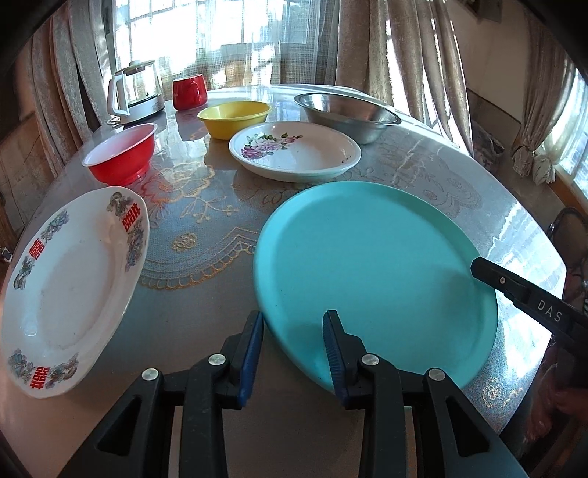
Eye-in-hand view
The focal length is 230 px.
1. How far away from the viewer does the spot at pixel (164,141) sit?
303 millimeters, roughly.
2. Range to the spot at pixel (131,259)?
Somewhere near 120 millimeters.
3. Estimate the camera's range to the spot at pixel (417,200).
Its depth is about 204 millimeters.
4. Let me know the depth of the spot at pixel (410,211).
Maybe 206 millimeters.
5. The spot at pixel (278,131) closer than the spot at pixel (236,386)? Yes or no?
No.
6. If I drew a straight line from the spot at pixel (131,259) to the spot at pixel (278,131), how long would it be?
Close to 256 millimeters.
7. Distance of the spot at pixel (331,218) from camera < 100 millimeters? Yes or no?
No.
